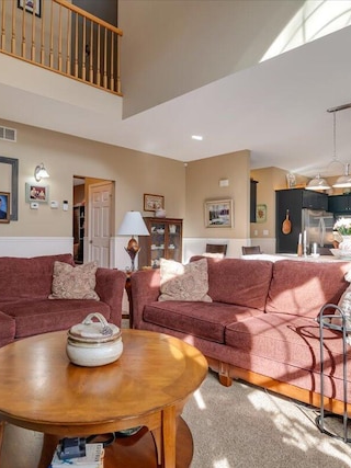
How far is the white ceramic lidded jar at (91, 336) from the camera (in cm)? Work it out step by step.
Opposite edges: (66, 344), (123, 344)
Real size ≈ 25.5 cm
Size in the image = 123 − 66 = 57 px
Focal length ≈ 330 px
Distance = focal length × real size ÷ size in the image = 330 × 25.5 ÷ 57 = 147.6 cm
